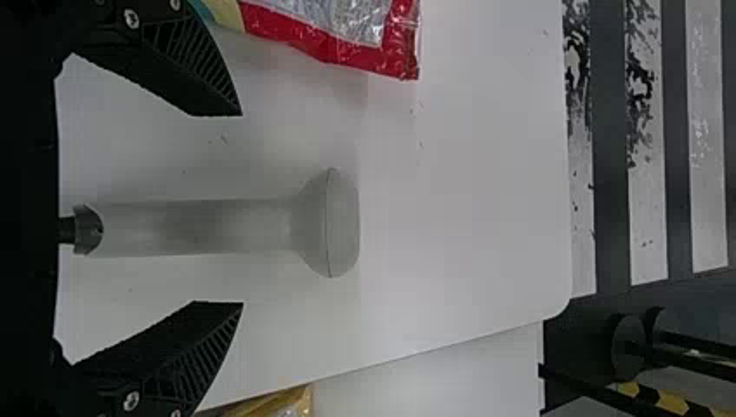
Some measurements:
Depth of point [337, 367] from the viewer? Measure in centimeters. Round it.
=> 28 cm
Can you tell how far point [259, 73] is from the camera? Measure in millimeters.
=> 261 mm
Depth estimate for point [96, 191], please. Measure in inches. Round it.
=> 8 in
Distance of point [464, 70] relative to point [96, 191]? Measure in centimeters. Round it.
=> 31 cm
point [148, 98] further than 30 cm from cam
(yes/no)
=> No
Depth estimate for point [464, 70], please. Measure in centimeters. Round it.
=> 36 cm
